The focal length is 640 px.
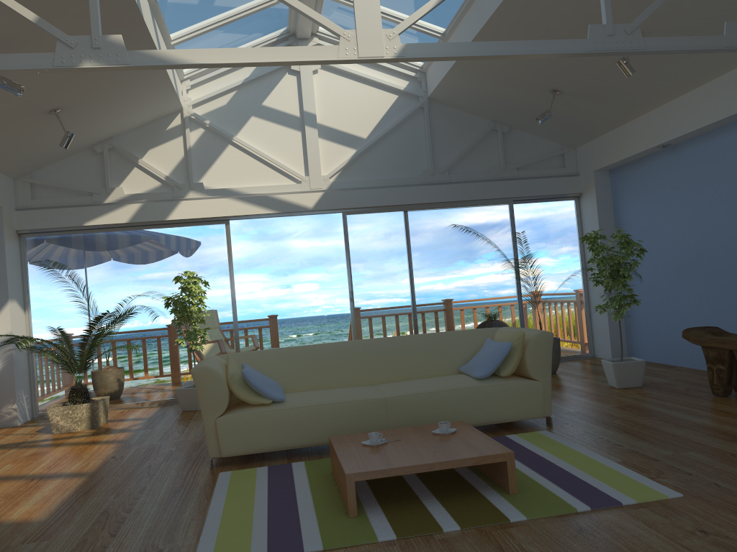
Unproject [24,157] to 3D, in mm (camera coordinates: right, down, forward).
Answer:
(-3419, -1183, 6337)

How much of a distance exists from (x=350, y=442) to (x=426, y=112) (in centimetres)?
498

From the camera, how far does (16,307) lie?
658cm

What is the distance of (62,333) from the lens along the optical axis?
628cm

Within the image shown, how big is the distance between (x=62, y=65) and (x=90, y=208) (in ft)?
13.1

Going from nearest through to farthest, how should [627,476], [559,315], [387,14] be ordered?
1. [627,476]
2. [387,14]
3. [559,315]

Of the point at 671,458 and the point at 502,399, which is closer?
the point at 671,458

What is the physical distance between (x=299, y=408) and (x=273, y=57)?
212 centimetres

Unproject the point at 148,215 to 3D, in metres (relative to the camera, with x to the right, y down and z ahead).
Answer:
(-2.39, -0.65, 6.92)

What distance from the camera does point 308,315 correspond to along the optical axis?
13.8 meters

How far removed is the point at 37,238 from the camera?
6.85 metres

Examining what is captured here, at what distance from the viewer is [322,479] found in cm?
352

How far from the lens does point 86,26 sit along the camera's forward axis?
4.61 meters

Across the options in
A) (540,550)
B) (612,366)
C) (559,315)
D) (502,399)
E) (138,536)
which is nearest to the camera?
(540,550)

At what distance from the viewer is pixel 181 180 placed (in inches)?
279

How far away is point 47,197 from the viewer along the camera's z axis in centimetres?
687

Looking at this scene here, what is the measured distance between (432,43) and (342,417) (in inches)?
90.9

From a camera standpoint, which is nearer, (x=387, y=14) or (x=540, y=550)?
(x=540, y=550)

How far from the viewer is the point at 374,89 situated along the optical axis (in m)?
7.47

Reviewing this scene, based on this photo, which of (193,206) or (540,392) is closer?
(540,392)

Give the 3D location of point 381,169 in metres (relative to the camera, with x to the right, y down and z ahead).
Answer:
(0.16, -1.24, 7.44)

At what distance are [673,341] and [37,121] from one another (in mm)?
6468

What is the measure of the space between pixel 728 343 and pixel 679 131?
7.19ft
